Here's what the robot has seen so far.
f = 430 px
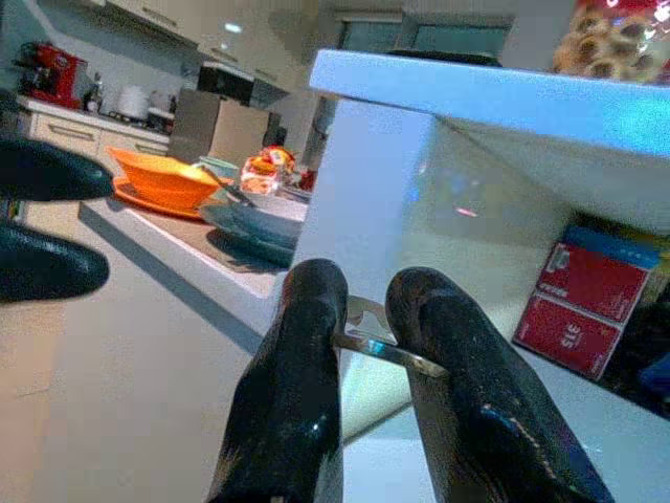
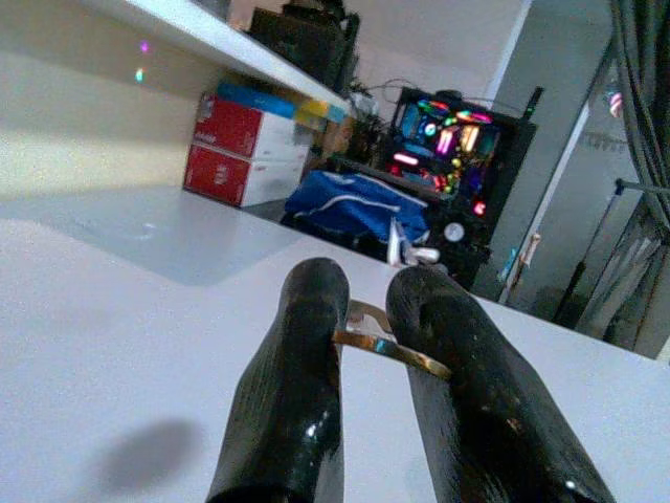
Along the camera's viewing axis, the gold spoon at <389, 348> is 66 millimeters out.
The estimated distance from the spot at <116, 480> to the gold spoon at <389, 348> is 230 millimeters.
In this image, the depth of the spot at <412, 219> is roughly 946 millimeters.
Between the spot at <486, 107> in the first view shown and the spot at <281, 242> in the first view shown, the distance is 270 millimeters.
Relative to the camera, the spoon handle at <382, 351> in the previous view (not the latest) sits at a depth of 69 millimeters.
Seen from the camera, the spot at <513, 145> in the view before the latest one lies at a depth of 318 millimeters.
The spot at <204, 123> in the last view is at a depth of 890 millimeters.
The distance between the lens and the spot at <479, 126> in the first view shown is 289 millimeters.
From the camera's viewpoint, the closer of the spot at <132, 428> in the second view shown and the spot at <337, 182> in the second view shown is the spot at <132, 428> in the second view shown.
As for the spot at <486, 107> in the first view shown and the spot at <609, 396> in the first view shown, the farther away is the spot at <609, 396> in the first view shown.
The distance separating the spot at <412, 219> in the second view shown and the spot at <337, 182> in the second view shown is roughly 189 millimeters.
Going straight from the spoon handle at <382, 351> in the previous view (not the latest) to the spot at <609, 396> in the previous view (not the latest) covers 705 millimeters.
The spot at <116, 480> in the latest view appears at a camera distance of 225 millimeters.
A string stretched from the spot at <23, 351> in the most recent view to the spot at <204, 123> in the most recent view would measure 684 millimeters.
